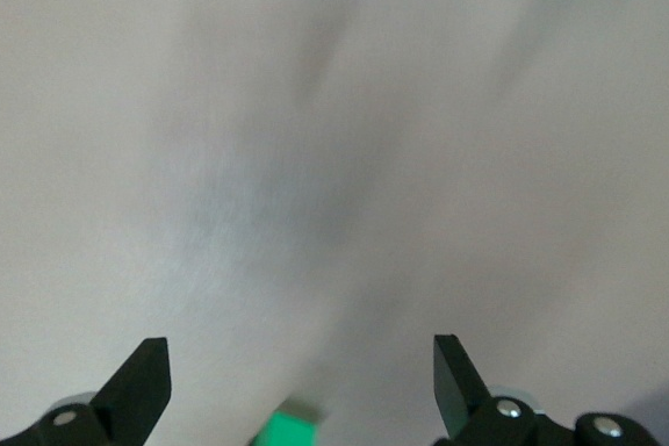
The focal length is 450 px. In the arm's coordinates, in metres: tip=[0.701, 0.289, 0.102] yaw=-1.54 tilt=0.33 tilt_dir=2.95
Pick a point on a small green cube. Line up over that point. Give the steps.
Small green cube: at (288, 436)
Where the gripper would land: (324, 204)
Offset right in the image ≈ -0.030 m
Offset up in the image ≈ -0.188 m
Image right, in the arm's axes = (cos(yaw), sin(yaw)) = (cos(-1.54), sin(-1.54)) = (0.031, -1.000)
Image up, in the arm's axes = (-sin(yaw), cos(yaw)) = (1.000, 0.031)
Move = offset right × image right + offset up × image up = -0.030 × (0.031, -1.000) + (-0.188) × (1.000, 0.031) = (-0.189, 0.024) m
Goal = tip + move = (0.701, 0.289) + (-0.189, 0.024) = (0.512, 0.313) m
Length of the move = √((-0.189)² + 0.024²) = 0.191 m
Lined up before the move (within 0.02 m)? 0.191 ≥ 0.02, so no
